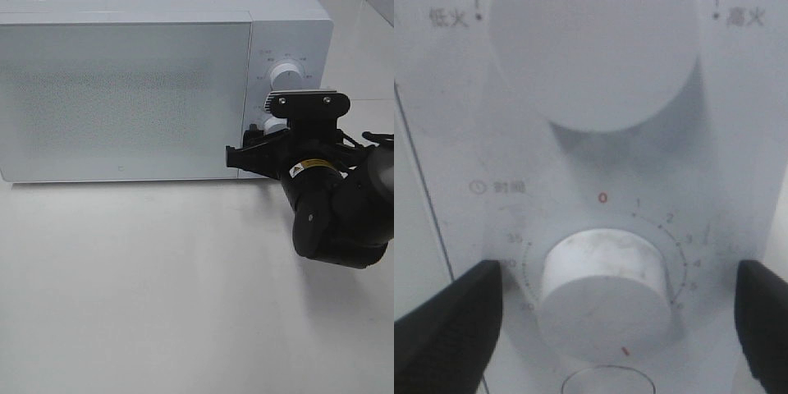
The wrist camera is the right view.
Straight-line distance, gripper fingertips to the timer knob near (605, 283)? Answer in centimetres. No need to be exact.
about 2 cm
